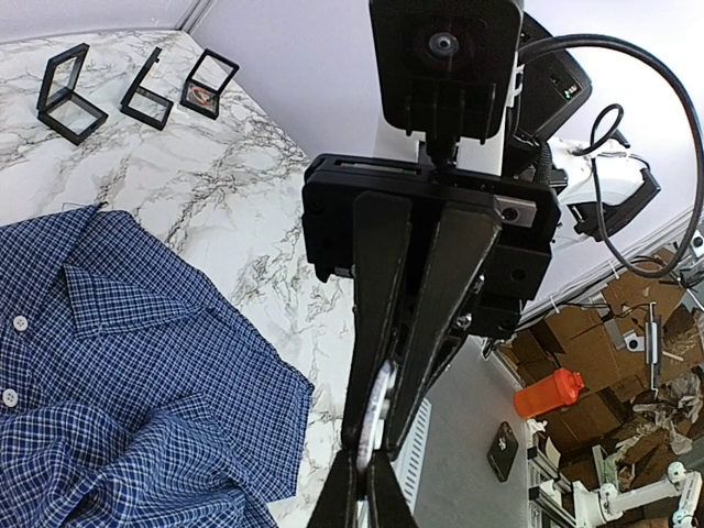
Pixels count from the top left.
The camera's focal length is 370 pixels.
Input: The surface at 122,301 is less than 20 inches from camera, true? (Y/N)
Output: Y.
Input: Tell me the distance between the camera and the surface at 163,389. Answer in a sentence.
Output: The camera is 11.1 inches from the surface at 163,389.
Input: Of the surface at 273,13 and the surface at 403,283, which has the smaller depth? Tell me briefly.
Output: The surface at 403,283, by the look of it.
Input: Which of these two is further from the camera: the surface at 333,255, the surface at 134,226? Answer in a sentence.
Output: The surface at 134,226 is the farther one.
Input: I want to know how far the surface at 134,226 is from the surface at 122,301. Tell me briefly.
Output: Somewhere around 3.4 inches.
